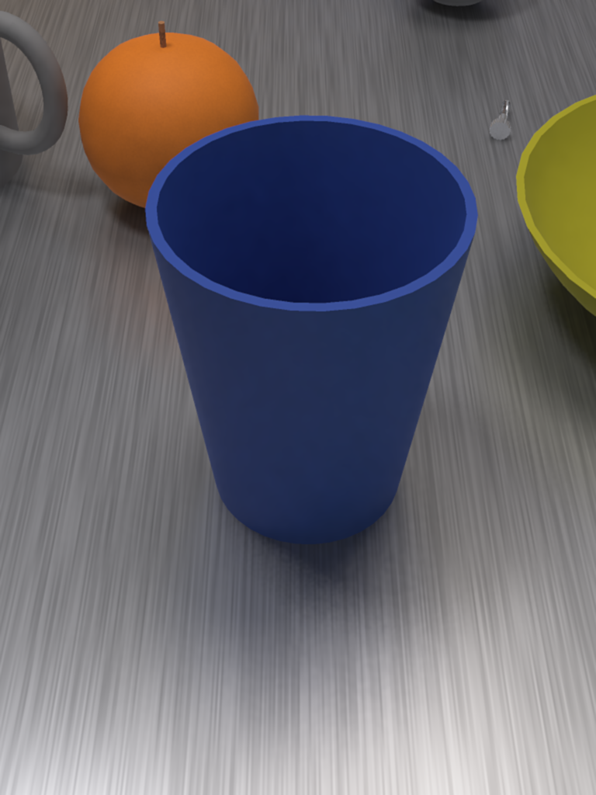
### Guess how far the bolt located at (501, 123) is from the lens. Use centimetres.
52.0 centimetres

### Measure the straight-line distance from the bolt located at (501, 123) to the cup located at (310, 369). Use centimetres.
27.7 centimetres

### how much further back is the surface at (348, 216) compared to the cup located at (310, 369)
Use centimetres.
6.1 centimetres

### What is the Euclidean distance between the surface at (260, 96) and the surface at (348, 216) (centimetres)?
22.7 centimetres

